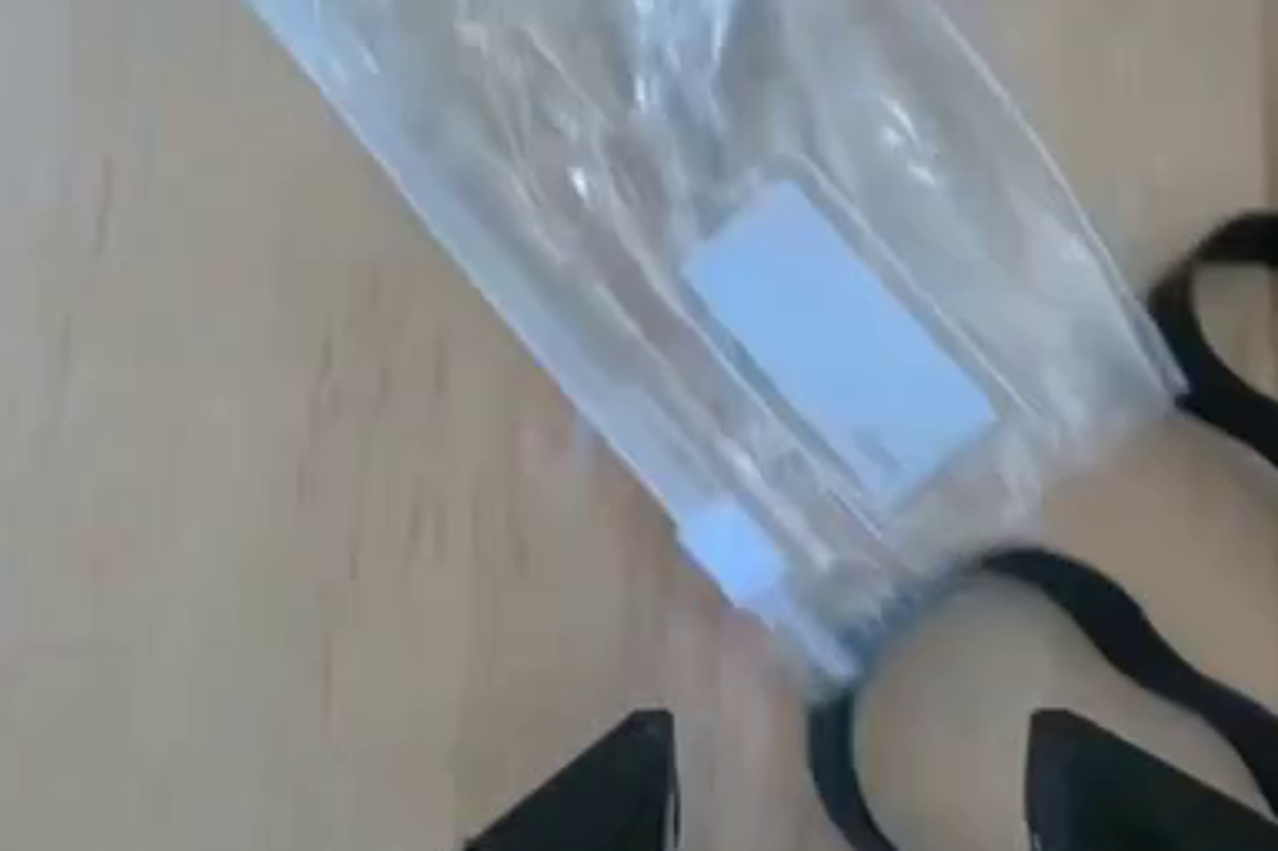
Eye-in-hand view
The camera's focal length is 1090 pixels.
### Sanity check: how long is the white label near (845, 348) really?
The longest side of the white label near (845, 348) is approximately 53 mm.

